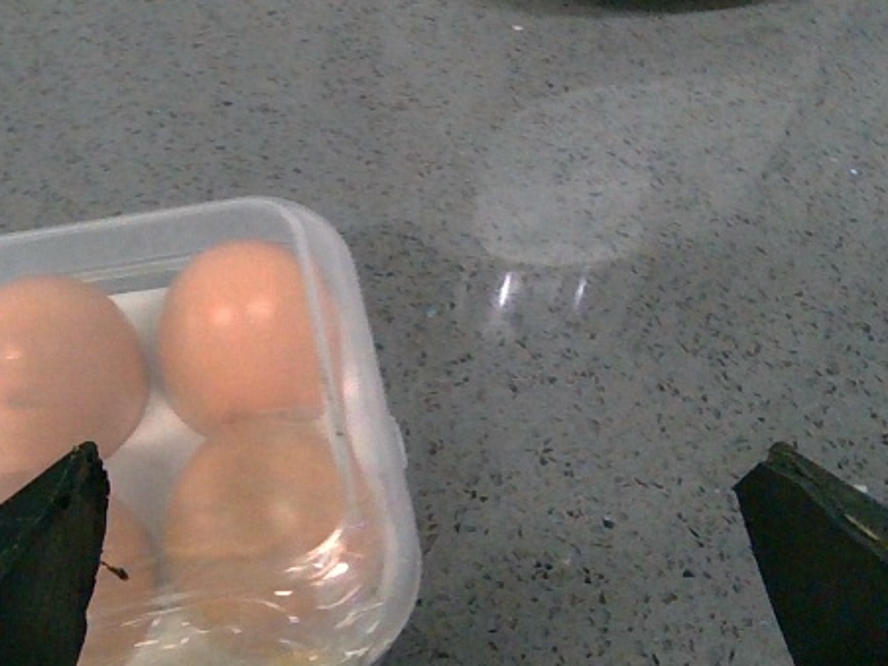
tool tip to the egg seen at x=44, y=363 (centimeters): 8.0
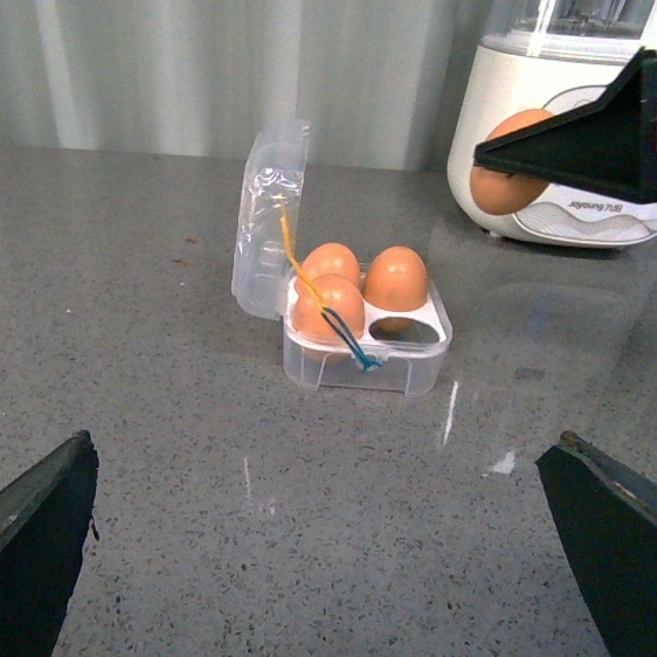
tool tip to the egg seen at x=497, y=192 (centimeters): 23.2
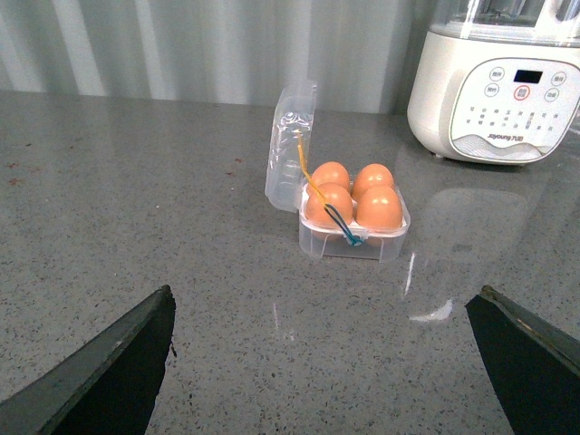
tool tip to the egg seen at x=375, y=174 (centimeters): 26.3
